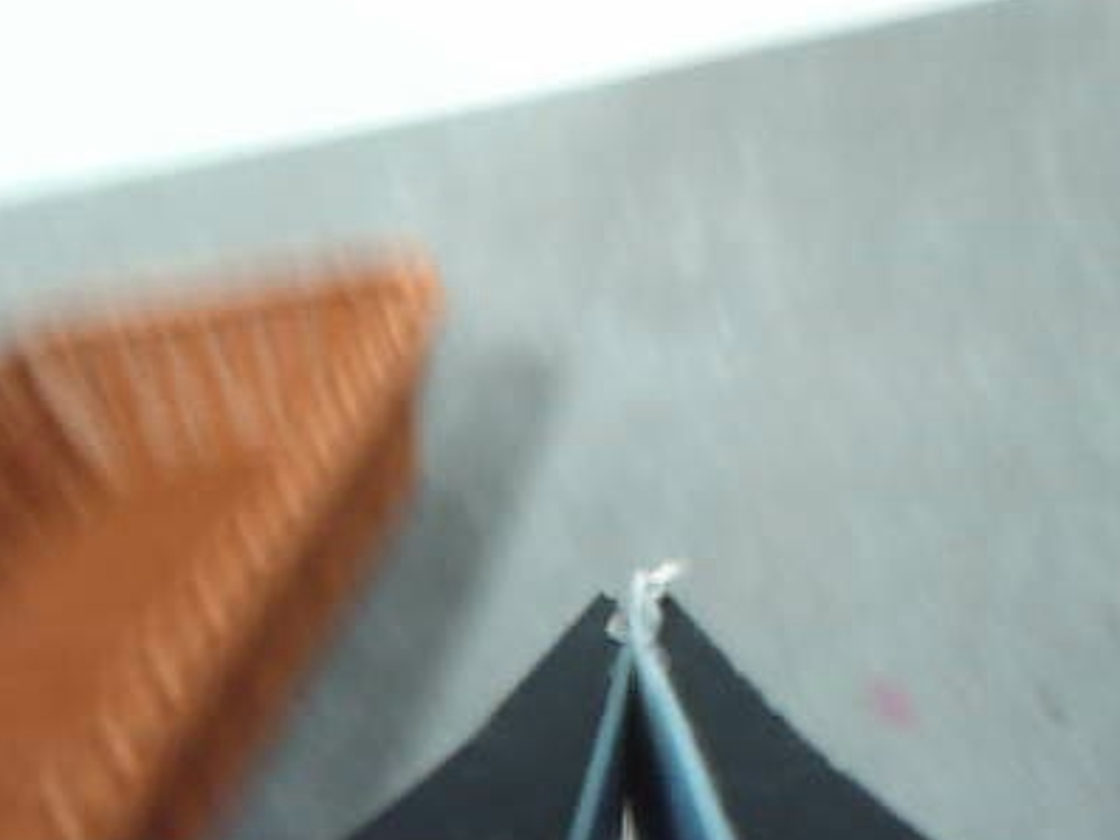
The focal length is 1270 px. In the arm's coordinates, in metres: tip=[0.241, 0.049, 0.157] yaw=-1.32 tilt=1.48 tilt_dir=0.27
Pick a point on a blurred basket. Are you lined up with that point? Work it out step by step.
Blurred basket: at (94, 522)
Where the gripper would land if it went straight down: below the image
Offset right in the image: about -0.241 m
Offset up in the image: about 0.289 m
Image right, in the arm's axes = (cos(yaw), sin(yaw)) = (cos(-1.32), sin(-1.32)) = (0.248, -0.969)
Image up, in the arm's axes = (-sin(yaw), cos(yaw)) = (0.969, 0.248)
Move = offset right * image right + offset up * image up = -0.241 * (0.248, -0.969) + 0.289 * (0.969, 0.248) = (0.220, 0.305) m
New position = tip + move = (0.241, 0.049) + (0.220, 0.305) = (0.461, 0.354) m
Length of the move = sqrt(0.220^2 + 0.305^2) = 0.376 m
Lined up (within 0.02 m)? 0.376 >= 0.02, so no
